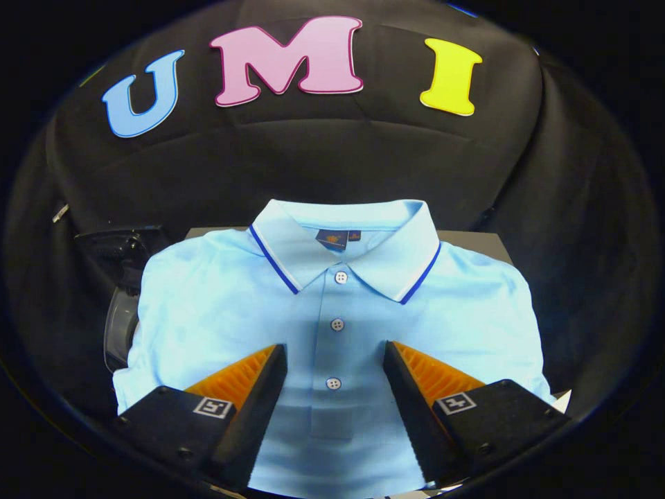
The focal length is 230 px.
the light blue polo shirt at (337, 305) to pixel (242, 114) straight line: 56.6 cm
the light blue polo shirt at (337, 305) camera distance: 16.0 cm
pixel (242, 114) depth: 43.8 cm
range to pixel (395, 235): 18.8 cm
